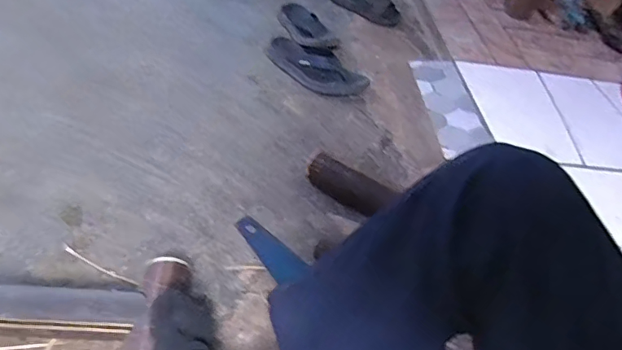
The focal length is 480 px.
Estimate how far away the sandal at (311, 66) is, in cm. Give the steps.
Endpoints: (274, 38), (355, 95)
Actual size ≈ 24.7 cm
Apparent size = √((355 − 274)² + (95 − 38)²) = 99 px
Depth = focal length × actual size ÷ apparent size = 480 × 24.7 ÷ 99 = 119.8 cm
